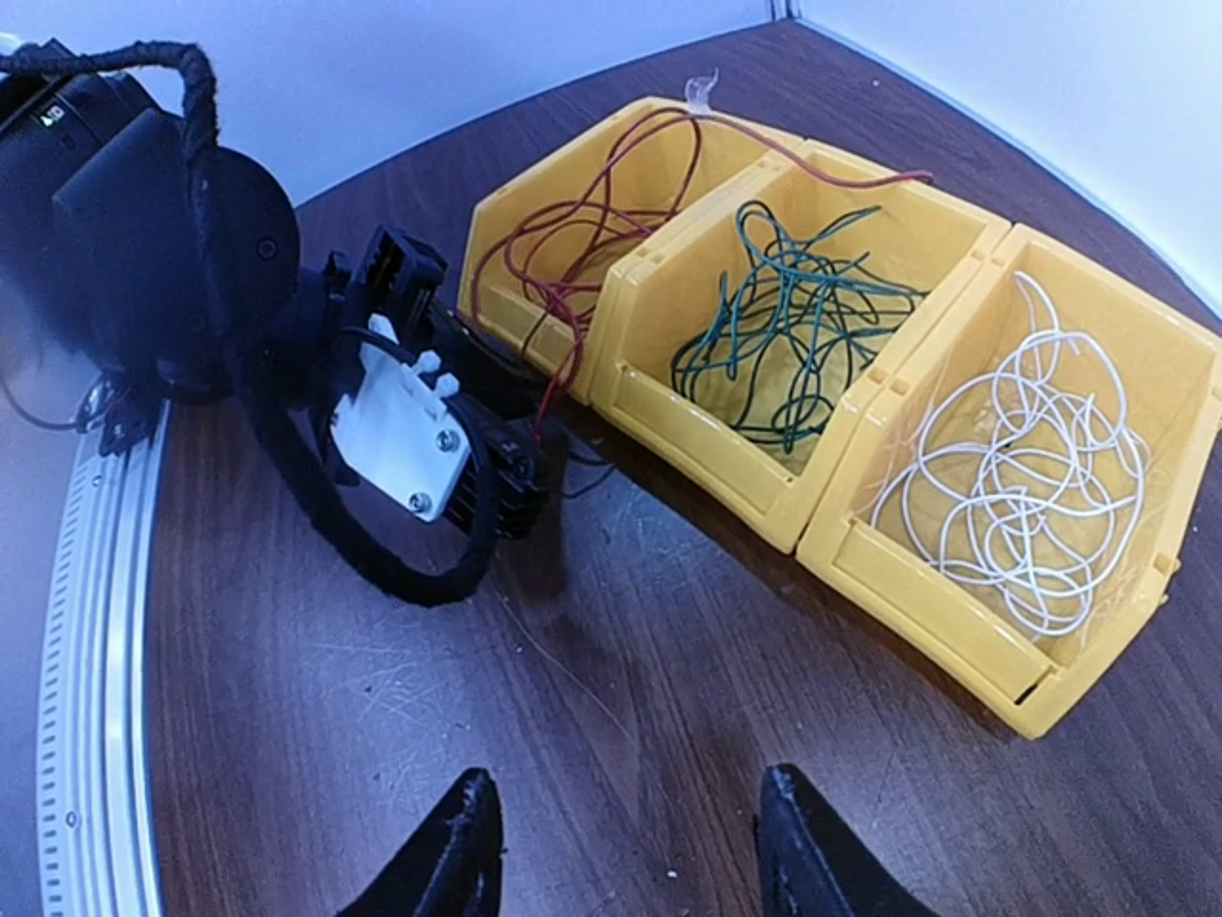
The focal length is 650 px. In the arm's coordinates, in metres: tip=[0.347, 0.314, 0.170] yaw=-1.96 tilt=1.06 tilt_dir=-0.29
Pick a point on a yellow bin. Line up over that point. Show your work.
Yellow bin: pixel (1028, 679)
Where the gripper would land: (711, 837)
Offset right in the picture: about 0.119 m
Offset up in the picture: about 0.035 m
Picture right, in the arm's axes = (cos(yaw), sin(yaw)) = (cos(-1.96), sin(-1.96)) = (-0.379, -0.925)
Picture up, in the arm's axes = (-sin(yaw), cos(yaw)) = (0.925, -0.379)
Move = offset right * picture right + offset up * picture up = 0.119 * (-0.379, -0.925) + 0.035 * (0.925, -0.379) = (-0.013, -0.123) m
New position = tip + move = (0.347, 0.314) + (-0.013, -0.123) = (0.334, 0.191) m
Length of the move = sqrt((-0.013)^2 + (-0.123)^2) = 0.124 m
Already lined up (within 0.02 m)? 0.124 >= 0.02, so no
